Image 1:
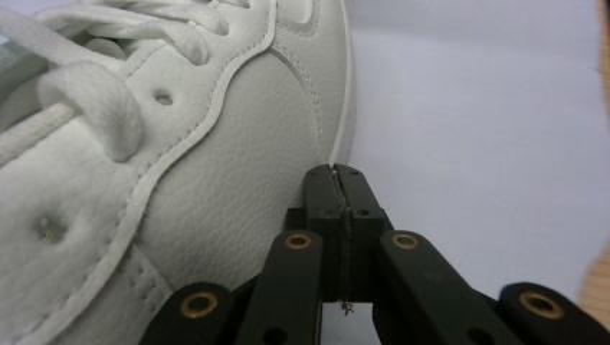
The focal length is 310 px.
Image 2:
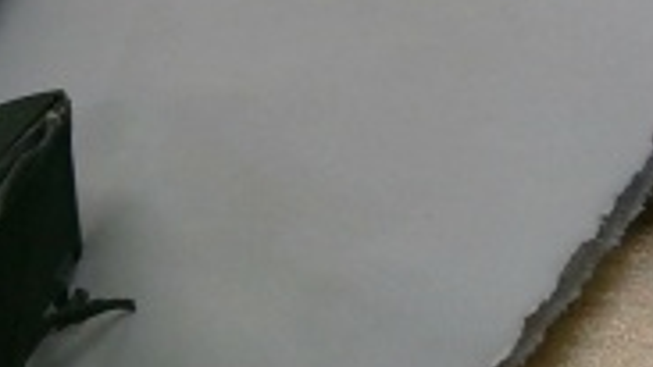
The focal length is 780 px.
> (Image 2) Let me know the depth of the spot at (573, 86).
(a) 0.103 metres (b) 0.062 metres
(a)
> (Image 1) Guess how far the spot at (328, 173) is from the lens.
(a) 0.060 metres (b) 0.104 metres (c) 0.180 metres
(b)
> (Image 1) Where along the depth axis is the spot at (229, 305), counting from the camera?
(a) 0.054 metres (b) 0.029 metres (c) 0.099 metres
(a)
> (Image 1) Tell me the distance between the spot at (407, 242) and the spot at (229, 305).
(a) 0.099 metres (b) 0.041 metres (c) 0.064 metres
(b)
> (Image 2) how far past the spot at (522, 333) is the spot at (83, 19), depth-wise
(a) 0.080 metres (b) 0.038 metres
(b)
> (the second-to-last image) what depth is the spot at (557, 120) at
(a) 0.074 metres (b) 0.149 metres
(b)
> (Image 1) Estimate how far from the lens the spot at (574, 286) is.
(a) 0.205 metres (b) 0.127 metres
(b)
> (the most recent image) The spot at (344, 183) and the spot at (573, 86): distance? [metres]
0.033 metres
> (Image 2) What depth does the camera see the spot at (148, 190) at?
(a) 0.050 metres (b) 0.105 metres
(b)
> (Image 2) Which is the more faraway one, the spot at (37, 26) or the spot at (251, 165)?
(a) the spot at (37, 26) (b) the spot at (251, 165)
(a)
